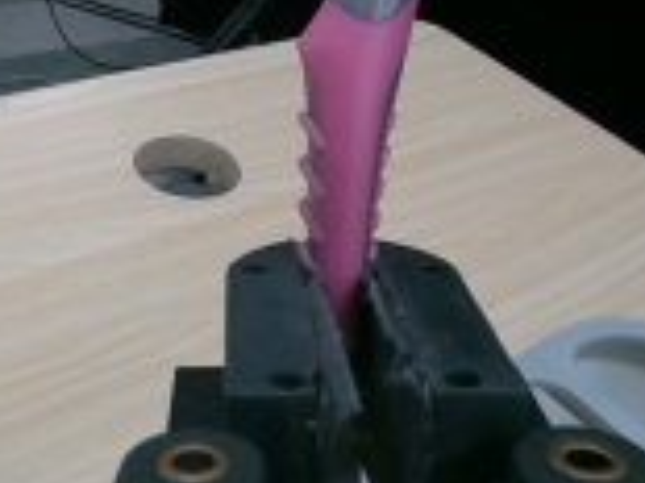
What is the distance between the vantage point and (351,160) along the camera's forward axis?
3.92 inches

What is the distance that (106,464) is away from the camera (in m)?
0.279

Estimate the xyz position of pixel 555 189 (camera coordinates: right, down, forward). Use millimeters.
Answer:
(116, -26, 463)

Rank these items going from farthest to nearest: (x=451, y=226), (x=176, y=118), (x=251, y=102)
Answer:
1. (x=251, y=102)
2. (x=176, y=118)
3. (x=451, y=226)

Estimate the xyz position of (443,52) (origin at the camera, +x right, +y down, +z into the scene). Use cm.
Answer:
(7.3, -11.6, 56.1)

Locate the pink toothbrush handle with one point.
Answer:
[343, 164]

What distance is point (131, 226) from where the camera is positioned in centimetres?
37.3

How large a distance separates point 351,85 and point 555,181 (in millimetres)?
390

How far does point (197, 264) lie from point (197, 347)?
48mm

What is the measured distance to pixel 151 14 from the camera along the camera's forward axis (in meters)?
1.796

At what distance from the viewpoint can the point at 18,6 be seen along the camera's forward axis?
1.731 m

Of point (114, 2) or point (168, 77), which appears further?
point (114, 2)

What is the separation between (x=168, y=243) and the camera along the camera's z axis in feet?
1.217

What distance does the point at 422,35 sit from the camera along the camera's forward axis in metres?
0.574

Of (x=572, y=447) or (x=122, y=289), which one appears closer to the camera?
(x=572, y=447)

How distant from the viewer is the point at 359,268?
4.17 inches

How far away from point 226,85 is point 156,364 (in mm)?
210

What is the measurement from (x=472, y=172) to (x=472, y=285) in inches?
3.42
